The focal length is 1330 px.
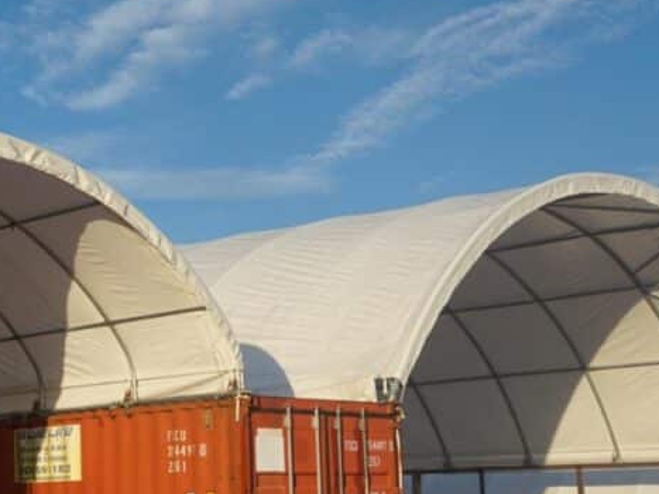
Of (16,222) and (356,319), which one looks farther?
(356,319)

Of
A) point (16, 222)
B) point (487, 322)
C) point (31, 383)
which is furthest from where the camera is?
point (487, 322)

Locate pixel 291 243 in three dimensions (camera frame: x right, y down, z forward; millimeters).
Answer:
(-670, -60, 23180)

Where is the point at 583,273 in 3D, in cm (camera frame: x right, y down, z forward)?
(446, 46, 2391)

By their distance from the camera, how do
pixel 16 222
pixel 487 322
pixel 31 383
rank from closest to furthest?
pixel 16 222 → pixel 31 383 → pixel 487 322

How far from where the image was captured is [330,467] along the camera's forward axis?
15776 millimetres

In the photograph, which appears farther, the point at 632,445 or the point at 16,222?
the point at 632,445

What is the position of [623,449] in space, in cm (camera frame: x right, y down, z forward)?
(572, 397, 2659)

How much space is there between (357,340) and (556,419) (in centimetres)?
1007

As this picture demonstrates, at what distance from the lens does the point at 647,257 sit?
23307 millimetres

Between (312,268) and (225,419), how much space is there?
258 inches

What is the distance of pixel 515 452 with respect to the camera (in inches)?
1075

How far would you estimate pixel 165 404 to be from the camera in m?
15.6

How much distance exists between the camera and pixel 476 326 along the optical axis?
25846 millimetres

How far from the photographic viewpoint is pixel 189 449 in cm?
1523

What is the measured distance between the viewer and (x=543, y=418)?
2702 cm

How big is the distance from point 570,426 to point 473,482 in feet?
9.75

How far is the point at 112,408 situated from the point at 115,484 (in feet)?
3.04

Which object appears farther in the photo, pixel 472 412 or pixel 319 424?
pixel 472 412

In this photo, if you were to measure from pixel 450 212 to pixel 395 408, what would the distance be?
4.80 meters

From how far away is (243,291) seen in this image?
2155 centimetres

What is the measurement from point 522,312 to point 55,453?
36.5 ft

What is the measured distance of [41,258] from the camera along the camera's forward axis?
15261mm
